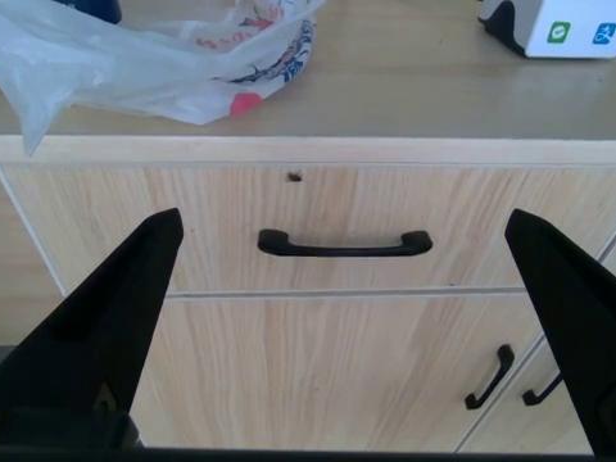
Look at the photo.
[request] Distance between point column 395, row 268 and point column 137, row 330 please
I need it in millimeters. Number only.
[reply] 277
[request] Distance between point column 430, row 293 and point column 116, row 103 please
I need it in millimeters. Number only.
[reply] 289
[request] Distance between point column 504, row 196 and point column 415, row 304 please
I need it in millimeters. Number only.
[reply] 131
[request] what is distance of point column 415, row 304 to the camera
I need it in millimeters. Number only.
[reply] 385
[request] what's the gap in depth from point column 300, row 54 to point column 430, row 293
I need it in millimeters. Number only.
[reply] 58
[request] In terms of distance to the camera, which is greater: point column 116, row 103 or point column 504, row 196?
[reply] point column 504, row 196
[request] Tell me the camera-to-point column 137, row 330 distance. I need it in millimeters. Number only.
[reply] 98
